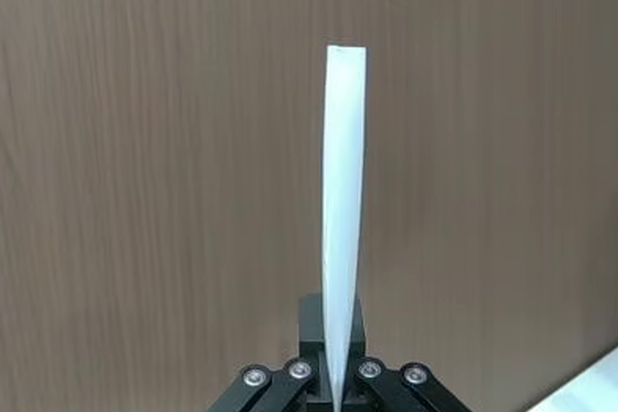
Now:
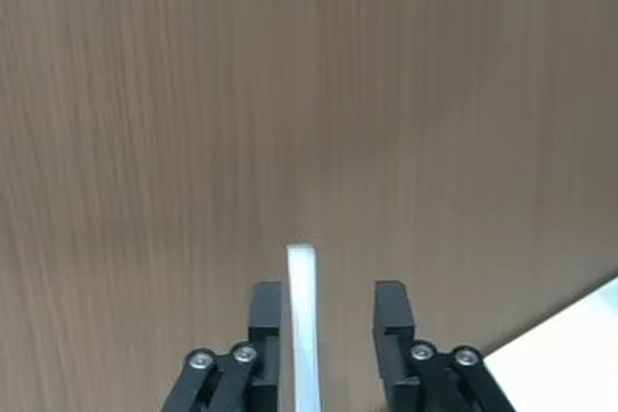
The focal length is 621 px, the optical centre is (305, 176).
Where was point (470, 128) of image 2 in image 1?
[416, 263]
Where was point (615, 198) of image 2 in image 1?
[560, 309]
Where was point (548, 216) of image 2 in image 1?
[495, 332]
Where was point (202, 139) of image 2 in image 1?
[176, 299]
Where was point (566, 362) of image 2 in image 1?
out of view
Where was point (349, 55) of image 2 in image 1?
[303, 216]
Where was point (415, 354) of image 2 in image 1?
on the gripper
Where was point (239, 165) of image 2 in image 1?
[209, 318]
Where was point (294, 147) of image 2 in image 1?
[257, 297]
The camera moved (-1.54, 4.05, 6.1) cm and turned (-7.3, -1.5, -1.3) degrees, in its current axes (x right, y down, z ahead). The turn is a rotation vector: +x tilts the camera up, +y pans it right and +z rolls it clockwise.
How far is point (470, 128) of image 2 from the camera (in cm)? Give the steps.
Same point in image 1: (416, 263)
Lens distortion: small
With the camera's turn undone = (416, 263) rotated by (7.3, 1.5, 1.3) degrees = (431, 186)
Disparity in y = 186 - 128 = 58 px
Pixels from centre = 186 - 176 = 10 px
Depth = (focal length * move down - pixels from centre * move ahead) / disparity = (621 * 4.05 - 10 * 6.1) / 58 = (2515.05 - 61) / 58 = 2454.05 / 58 = 42.3 cm
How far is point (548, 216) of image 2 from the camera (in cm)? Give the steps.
Same point in image 1: (495, 332)
Lens distortion: small
With the camera's turn undone = (495, 332) rotated by (7.3, 1.5, 1.3) degrees = (506, 255)
Disparity in x = 506 - 548 = -42 px
Pixels from centre = 506 - 305 = 201 px
Depth = (focal length * move right - pixels from centre * move ahead) / disparity = (621 * (-1.54) - 201 * 6.1) / (-42) = (-956.34 - 1226.1) / (-42) = -2182.44 / (-42) = 52.0 cm
